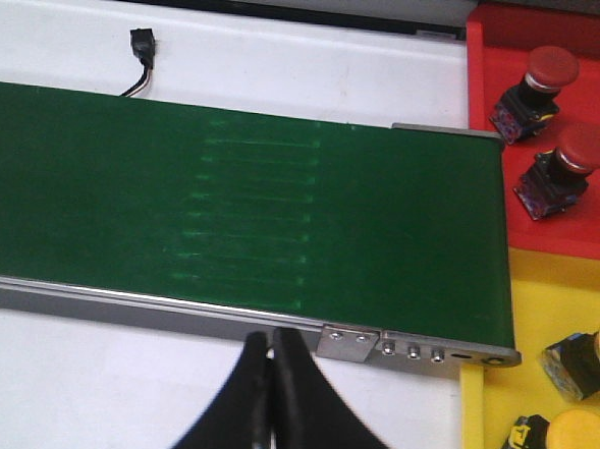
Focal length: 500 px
Operator: Which sits nearest the claw tips: the red mushroom-head button near (553,66) or the yellow button near (574,432)?
Robot: yellow button
Operator: Could you work out how far sideways the hand needs to shift to line up with the yellow tray near (555,289), in inches? Use signs: + is right.
Robot: +8.1
Operator: How far forward of the tool tip is the yellow tray near (555,289), along the tool axis, in inches?
Robot: 9.3
